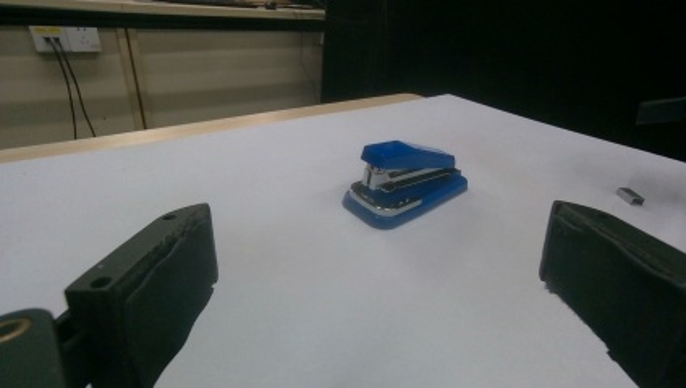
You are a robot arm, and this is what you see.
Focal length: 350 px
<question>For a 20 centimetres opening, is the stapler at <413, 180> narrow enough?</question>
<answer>yes</answer>
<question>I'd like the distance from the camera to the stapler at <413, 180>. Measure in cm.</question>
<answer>That's 31.8 centimetres.</answer>
